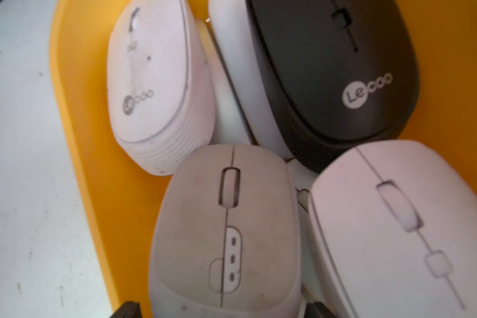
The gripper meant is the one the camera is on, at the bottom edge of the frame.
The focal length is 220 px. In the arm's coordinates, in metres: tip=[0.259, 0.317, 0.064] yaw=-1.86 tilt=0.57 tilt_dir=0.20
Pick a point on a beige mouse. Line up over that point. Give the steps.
Beige mouse: pixel (226, 249)
Where the gripper would land: (230, 315)
Gap right in the picture ≈ 0.001 m
Gap up in the picture ≈ 0.028 m
Picture right, in the arm's axes = (cos(yaw), sin(yaw)) = (cos(-1.86), sin(-1.86)) = (-0.285, -0.958)
Picture up, in the arm's axes = (-sin(yaw), cos(yaw)) = (0.958, -0.285)
Move = gap right · picture right + gap up · picture up = 0.001 · (-0.285, -0.958) + 0.028 · (0.958, -0.285) = (0.027, -0.009) m
New position = tip + move = (0.259, 0.317) + (0.027, -0.009) = (0.286, 0.308) m
Length of the move = √(0.027² + (-0.009)²) = 0.028 m
Lined up before moving (within 0.02 m)? 0.028 ≥ 0.02, so no
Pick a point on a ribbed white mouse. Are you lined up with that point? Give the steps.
Ribbed white mouse: pixel (155, 84)
Where the gripper would land: (230, 315)
Gap right in the picture ≈ -0.042 m
Gap up in the picture ≈ 0.102 m
Picture right, in the arm's axes = (cos(yaw), sin(yaw)) = (cos(-1.86), sin(-1.86)) = (-0.285, -0.958)
Picture up, in the arm's axes = (-sin(yaw), cos(yaw)) = (0.958, -0.285)
Move = gap right · picture right + gap up · picture up = -0.042 · (-0.285, -0.958) + 0.102 · (0.958, -0.285) = (0.110, 0.011) m
New position = tip + move = (0.259, 0.317) + (0.110, 0.011) = (0.369, 0.328) m
Length of the move = √(0.110² + 0.011²) = 0.111 m
Lined up (within 0.02 m)? 0.111 ≥ 0.02, so no
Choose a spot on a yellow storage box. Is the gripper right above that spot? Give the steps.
Yellow storage box: pixel (84, 165)
Where the gripper would land: (230, 315)
Gap right in the picture ≈ -0.078 m
Gap up in the picture ≈ 0.063 m
Picture right, in the arm's axes = (cos(yaw), sin(yaw)) = (cos(-1.86), sin(-1.86)) = (-0.285, -0.958)
Picture up, in the arm's axes = (-sin(yaw), cos(yaw)) = (0.958, -0.285)
Move = gap right · picture right + gap up · picture up = -0.078 · (-0.285, -0.958) + 0.063 · (0.958, -0.285) = (0.083, 0.057) m
New position = tip + move = (0.259, 0.317) + (0.083, 0.057) = (0.342, 0.374) m
Length of the move = √(0.083² + 0.057²) = 0.101 m
Lined up (within 0.02 m)? 0.101 ≥ 0.02, so no
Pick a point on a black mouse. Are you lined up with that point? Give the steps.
Black mouse: pixel (340, 71)
Where the gripper would land: (230, 315)
Gap right in the picture ≈ 0.046 m
Gap up in the picture ≈ 0.098 m
Picture right, in the arm's axes = (cos(yaw), sin(yaw)) = (cos(-1.86), sin(-1.86)) = (-0.285, -0.958)
Picture up, in the arm's axes = (-sin(yaw), cos(yaw)) = (0.958, -0.285)
Move = gap right · picture right + gap up · picture up = 0.046 · (-0.285, -0.958) + 0.098 · (0.958, -0.285) = (0.081, -0.072) m
New position = tip + move = (0.259, 0.317) + (0.081, -0.072) = (0.340, 0.245) m
Length of the move = √(0.081² + (-0.072)²) = 0.108 m
Lined up (within 0.02 m)? 0.108 ≥ 0.02, so no
